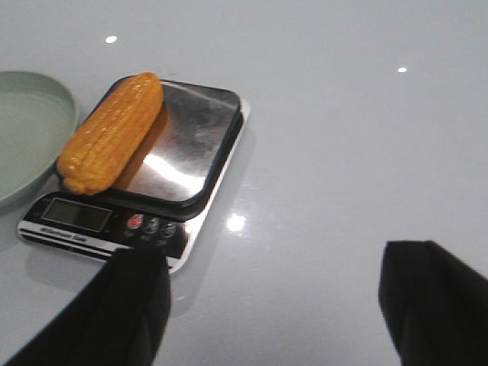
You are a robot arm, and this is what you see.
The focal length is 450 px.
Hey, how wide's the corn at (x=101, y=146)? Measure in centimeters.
4.4 centimeters.
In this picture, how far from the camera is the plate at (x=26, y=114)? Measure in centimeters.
47.9 centimeters.
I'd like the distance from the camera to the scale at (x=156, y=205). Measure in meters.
0.371 meters.
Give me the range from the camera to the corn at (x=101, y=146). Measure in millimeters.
349 millimeters.
